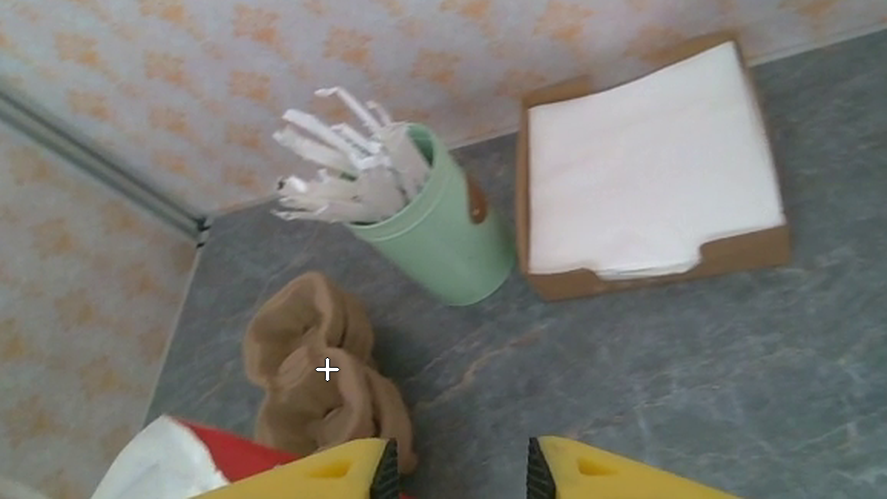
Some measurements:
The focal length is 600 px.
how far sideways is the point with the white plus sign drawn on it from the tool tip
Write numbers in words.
eleven centimetres to the left
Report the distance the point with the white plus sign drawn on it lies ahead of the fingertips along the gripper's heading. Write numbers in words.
thirty-four centimetres
